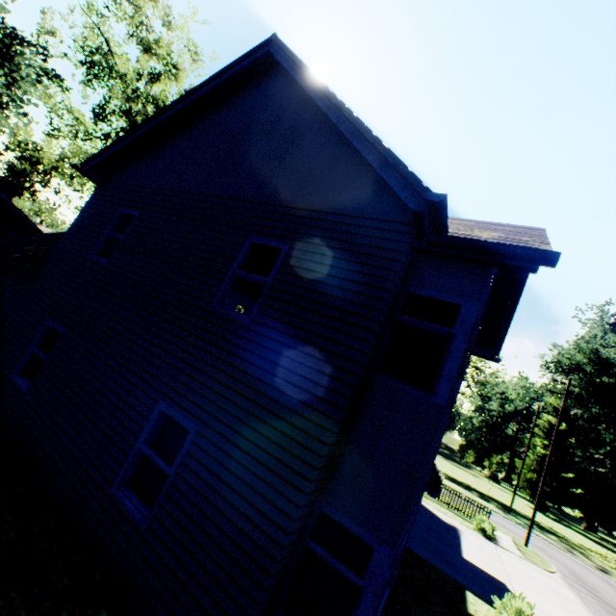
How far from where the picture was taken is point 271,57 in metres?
8.05

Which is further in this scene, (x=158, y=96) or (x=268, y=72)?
(x=158, y=96)

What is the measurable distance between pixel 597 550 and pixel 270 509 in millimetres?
56263

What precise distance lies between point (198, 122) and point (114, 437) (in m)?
8.32

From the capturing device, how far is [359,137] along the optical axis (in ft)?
17.4

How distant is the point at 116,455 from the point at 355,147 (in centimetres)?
680

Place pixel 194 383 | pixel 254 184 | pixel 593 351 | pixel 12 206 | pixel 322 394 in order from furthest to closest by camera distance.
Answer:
pixel 593 351 → pixel 12 206 → pixel 254 184 → pixel 194 383 → pixel 322 394

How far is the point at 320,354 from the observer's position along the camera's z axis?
463 centimetres

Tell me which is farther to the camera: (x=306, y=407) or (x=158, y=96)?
(x=158, y=96)

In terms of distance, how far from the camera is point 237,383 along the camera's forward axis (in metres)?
5.02

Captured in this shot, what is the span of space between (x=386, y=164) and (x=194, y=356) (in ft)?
15.1

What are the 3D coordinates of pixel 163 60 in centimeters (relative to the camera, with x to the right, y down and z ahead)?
(-1040, -1779, 2211)

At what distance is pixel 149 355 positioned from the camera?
6.06 meters

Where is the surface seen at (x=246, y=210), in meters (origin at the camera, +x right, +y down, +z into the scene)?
(-1.30, -2.08, 6.55)

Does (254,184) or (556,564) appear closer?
(254,184)

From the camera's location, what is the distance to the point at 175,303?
6332 millimetres

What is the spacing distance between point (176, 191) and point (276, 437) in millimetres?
6677

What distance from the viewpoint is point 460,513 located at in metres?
21.3

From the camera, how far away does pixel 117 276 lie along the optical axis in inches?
296

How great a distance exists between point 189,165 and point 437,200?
6835 millimetres

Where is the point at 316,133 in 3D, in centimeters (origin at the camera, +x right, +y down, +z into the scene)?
(18, -374, 660)

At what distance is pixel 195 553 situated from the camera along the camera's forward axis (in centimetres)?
425

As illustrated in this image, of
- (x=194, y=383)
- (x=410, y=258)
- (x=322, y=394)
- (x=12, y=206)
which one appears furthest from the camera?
(x=12, y=206)
